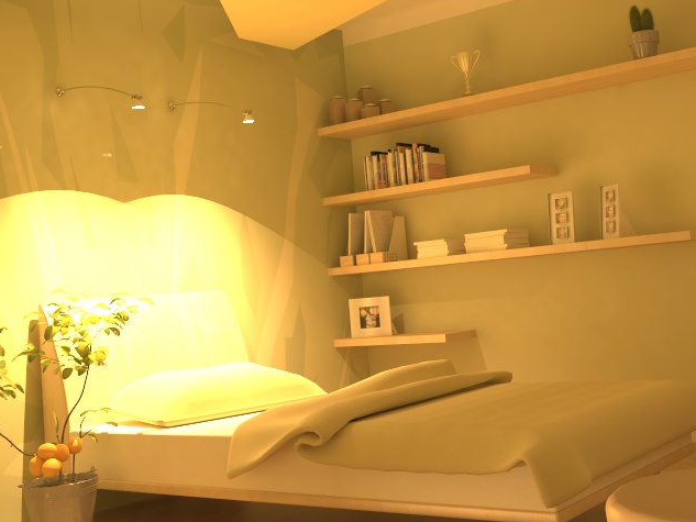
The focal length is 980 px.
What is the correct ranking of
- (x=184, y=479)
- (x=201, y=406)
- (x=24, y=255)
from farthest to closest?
(x=24, y=255)
(x=201, y=406)
(x=184, y=479)

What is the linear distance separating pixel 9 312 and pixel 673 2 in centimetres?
328

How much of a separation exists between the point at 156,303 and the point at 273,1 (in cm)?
146

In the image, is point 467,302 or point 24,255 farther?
point 467,302

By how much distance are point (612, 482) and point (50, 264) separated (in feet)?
8.10

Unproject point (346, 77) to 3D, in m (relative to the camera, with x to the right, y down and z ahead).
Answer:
(-0.01, -1.10, 5.79)

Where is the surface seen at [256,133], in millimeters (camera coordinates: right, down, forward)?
(-482, -676, 5164)

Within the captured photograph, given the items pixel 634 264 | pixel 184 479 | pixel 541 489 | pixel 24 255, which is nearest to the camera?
pixel 541 489

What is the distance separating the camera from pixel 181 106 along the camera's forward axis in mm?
4771

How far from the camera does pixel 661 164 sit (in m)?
4.59

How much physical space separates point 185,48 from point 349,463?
264cm

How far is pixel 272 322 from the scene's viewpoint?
5.14 m

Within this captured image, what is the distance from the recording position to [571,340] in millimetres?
4918

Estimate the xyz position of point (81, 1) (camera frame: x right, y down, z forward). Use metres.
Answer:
(-1.19, -1.16, 4.36)

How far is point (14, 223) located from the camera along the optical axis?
403 cm

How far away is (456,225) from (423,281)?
1.26ft

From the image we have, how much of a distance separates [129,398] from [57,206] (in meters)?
0.89

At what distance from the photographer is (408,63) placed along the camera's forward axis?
5508 millimetres

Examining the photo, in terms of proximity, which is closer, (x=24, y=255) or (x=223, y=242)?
(x=24, y=255)

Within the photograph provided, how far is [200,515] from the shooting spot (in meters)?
3.95

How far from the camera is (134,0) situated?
4592 millimetres

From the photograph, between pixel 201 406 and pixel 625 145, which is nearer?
pixel 201 406

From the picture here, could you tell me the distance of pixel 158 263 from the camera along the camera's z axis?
15.0ft
